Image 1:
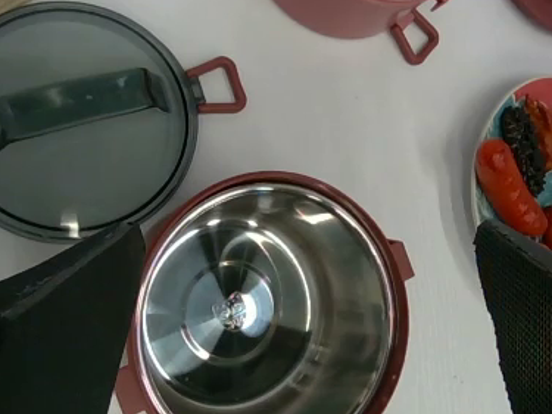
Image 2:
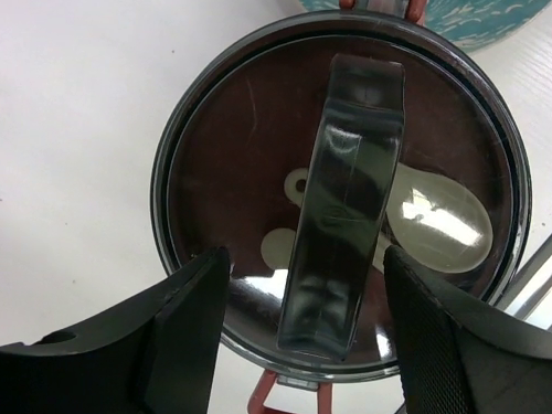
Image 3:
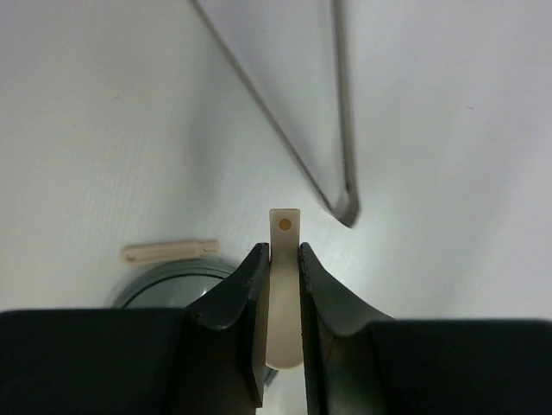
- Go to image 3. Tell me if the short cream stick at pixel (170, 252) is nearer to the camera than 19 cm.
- no
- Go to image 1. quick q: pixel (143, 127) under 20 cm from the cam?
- no
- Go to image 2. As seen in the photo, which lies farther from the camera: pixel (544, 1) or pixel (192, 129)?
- Of pixel (544, 1) and pixel (192, 129), the one sitting further away is pixel (544, 1).
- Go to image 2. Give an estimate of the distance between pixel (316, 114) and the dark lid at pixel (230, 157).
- Measured point to point, pixel (316, 114) and the dark lid at pixel (230, 157) are 3.7 cm apart.
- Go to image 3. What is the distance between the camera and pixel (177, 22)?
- The z-distance from the camera to pixel (177, 22) is 22.2 cm.
